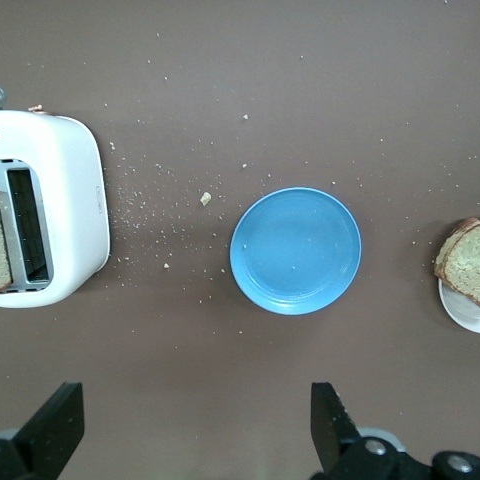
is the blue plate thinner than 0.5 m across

Yep

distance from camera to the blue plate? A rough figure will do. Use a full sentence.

By my estimate, the blue plate is 0.60 m from the camera.

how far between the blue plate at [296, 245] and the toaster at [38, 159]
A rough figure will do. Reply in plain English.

Straight-line distance, the blue plate at [296, 245] to the toaster at [38, 159]: 0.37 m.

